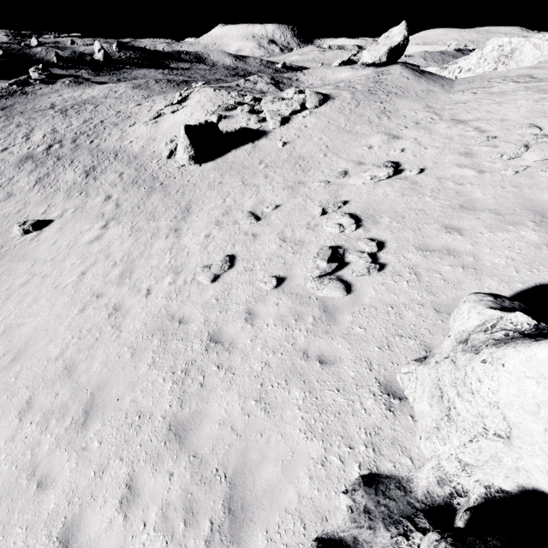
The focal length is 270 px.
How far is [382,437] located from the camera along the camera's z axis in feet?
14.5

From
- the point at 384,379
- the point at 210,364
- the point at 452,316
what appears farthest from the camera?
the point at 210,364

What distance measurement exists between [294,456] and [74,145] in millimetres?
29520

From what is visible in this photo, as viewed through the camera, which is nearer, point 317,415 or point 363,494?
point 363,494

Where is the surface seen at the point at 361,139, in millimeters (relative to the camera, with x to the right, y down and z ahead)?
(4697, -7172, 14664)

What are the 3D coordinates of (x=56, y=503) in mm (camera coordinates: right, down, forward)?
(-3976, 4212, 5020)

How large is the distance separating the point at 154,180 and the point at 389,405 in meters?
17.8

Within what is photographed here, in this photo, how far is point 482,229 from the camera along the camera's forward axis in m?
7.24

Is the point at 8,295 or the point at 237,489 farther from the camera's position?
the point at 8,295

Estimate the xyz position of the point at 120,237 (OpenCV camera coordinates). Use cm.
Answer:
(-726, -172, 1295)

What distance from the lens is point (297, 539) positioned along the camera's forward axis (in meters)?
3.81

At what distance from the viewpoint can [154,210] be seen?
14.4 m

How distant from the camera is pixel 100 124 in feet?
88.7

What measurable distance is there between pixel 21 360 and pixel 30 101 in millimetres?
47072

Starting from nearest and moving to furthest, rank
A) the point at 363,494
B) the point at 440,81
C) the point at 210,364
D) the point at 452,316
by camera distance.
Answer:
the point at 363,494 → the point at 452,316 → the point at 210,364 → the point at 440,81

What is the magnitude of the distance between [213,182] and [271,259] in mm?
8524

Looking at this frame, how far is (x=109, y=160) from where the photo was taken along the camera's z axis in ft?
68.5

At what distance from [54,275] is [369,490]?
13.7m

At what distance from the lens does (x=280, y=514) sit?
407 centimetres

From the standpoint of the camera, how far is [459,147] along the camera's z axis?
11.2 metres

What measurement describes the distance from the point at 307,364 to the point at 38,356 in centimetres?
814

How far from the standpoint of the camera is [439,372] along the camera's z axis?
13.6 feet

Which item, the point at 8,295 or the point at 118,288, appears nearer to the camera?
the point at 118,288
